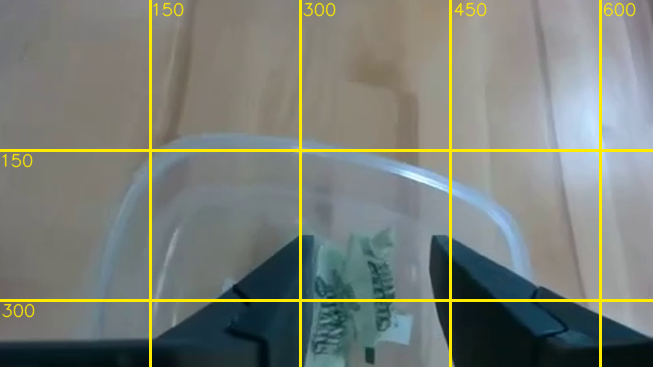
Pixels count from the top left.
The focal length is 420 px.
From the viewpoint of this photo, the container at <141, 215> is 0.164 metres away.
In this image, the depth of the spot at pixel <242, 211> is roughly 0.176 metres.
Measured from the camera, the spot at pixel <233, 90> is 0.192 metres away.
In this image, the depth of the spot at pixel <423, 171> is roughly 0.208 metres.
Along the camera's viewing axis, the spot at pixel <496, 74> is 0.245 metres out.
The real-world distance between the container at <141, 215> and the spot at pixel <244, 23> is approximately 0.104 metres.
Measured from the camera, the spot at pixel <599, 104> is 0.264 metres away.
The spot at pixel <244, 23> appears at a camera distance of 0.205 metres.
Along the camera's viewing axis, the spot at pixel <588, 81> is 0.268 metres out.
